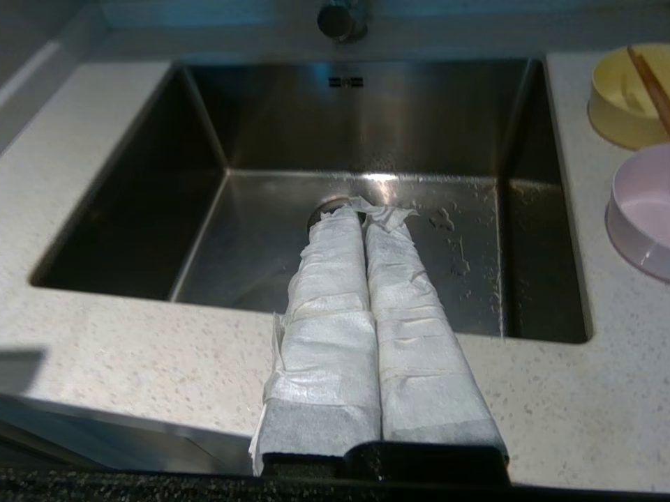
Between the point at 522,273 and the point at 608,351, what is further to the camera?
the point at 522,273

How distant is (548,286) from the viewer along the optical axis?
1.449 ft

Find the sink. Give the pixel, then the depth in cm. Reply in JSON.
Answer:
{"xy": [356, 126], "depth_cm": 69.0}

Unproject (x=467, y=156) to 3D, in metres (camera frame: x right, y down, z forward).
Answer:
(0.201, -0.144, 0.694)

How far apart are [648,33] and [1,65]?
82.4 centimetres

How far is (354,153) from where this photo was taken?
0.73m

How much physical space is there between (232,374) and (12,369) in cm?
19.9

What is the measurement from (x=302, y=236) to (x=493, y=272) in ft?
0.94

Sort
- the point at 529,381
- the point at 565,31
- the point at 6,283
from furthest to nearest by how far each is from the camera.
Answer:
the point at 565,31 > the point at 6,283 > the point at 529,381

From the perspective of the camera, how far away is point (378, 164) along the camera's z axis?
0.74m

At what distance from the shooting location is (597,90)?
43.2cm

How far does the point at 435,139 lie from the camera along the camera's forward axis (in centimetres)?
68.2

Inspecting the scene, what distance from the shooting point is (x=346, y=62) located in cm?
61.3

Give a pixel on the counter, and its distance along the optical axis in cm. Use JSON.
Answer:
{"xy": [636, 390], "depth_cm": 29.6}

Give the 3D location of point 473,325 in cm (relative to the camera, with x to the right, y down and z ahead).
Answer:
(17.2, 9.4, 56.8)

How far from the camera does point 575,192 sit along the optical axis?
1.339 feet

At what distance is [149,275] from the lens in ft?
1.99

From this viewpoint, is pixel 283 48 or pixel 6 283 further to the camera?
pixel 283 48

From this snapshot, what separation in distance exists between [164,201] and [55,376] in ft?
1.09
